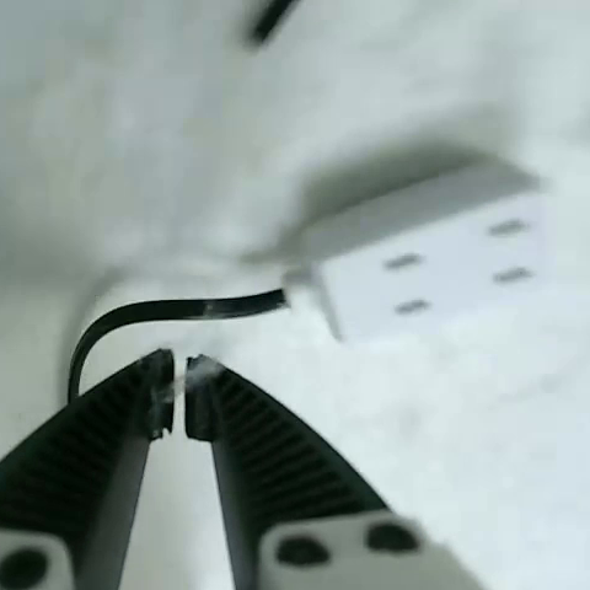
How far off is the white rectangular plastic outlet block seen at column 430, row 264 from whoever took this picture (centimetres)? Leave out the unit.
12.4
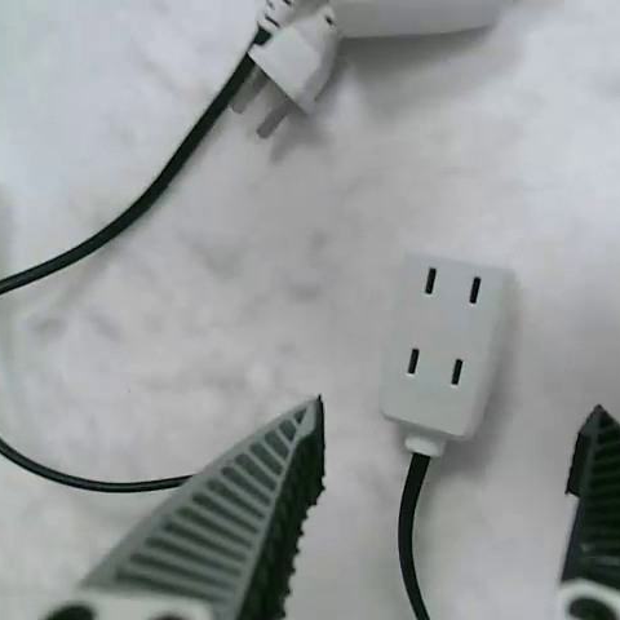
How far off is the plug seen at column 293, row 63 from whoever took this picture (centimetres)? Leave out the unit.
17.7
